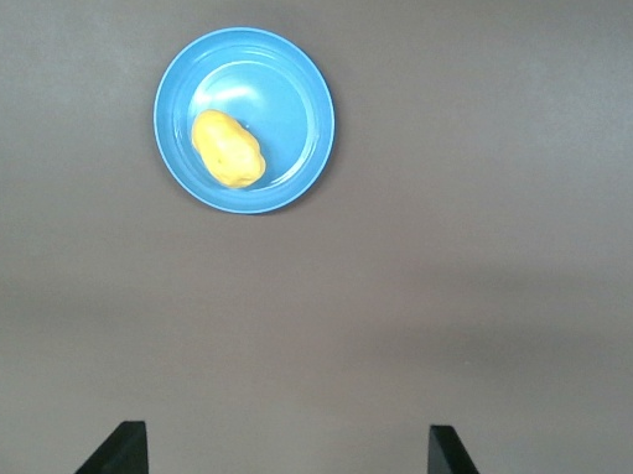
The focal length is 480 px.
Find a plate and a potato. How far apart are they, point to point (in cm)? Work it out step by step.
Plate: pixel (290, 109), depth: about 54.3 cm
Potato: pixel (228, 149), depth: about 50.6 cm
Offset across the image: about 8.2 cm
Depth offset = 54.3 - 50.6 = 3.7 cm
Distance = sqrt(offset across the image^2 + depth offset^2) = sqrt(8.2^2 + 3.7^2) = 9.0 cm
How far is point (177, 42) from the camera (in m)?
0.530
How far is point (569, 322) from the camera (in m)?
0.607
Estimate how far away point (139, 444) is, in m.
0.144
